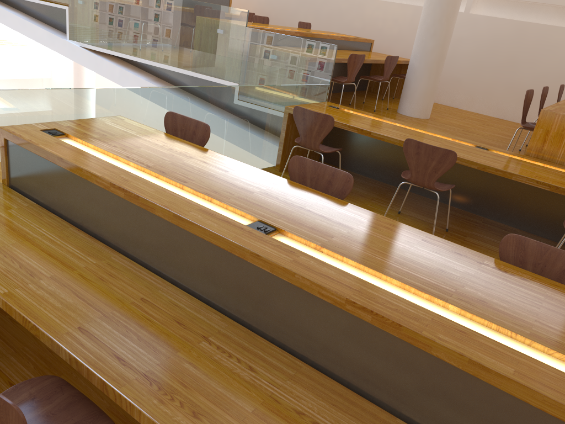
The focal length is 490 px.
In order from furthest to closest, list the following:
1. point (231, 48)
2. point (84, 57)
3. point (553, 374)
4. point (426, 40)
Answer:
point (84, 57) > point (426, 40) > point (231, 48) > point (553, 374)

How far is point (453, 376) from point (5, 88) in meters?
15.0

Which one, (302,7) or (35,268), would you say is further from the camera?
(302,7)

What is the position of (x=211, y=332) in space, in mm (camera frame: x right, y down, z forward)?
(-258, 433, 1764)

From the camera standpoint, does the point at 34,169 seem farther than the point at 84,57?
No

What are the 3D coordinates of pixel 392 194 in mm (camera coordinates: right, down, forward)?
(1003, -158, 4460)

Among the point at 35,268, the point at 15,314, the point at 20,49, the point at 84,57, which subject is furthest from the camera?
the point at 20,49

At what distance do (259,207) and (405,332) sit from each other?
88cm

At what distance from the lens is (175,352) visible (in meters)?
1.63

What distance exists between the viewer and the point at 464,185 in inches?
170

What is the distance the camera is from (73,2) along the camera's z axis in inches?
252

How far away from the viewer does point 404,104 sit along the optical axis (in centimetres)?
631

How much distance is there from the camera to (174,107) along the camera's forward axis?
11.5 feet

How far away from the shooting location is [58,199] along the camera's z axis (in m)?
2.39

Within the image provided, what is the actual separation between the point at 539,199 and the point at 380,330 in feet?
10.2

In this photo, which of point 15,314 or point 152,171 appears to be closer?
point 15,314

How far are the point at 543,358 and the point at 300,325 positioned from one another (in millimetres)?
744

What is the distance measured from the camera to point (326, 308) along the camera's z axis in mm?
1602

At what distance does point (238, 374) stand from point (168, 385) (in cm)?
23

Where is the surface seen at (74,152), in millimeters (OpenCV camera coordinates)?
(-1004, -289, 2365)

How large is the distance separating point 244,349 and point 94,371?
19.2 inches

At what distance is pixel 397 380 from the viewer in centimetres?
151

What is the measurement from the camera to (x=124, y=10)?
5992 millimetres
